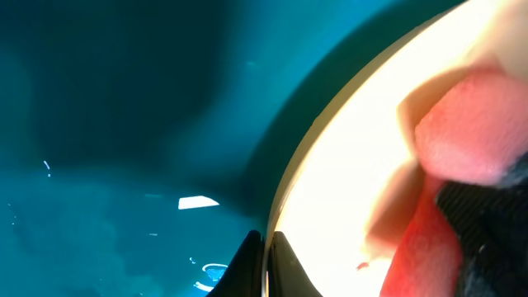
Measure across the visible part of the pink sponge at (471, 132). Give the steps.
True span ≈ 3.7 cm
Edge pixels: (471, 73), (471, 183)
Span in the image = 183 − 73 = 110 px
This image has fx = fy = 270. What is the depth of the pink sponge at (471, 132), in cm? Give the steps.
Depth = focal length × true span ÷ span in the image = 270 × 3.7 ÷ 110 = 9.1 cm
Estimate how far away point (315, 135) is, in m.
0.09
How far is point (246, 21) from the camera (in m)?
0.07
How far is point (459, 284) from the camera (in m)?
0.09
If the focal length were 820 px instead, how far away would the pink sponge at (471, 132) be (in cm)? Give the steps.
Depth = focal length × true span ÷ span in the image = 820 × 3.7 ÷ 110 = 27.6 cm
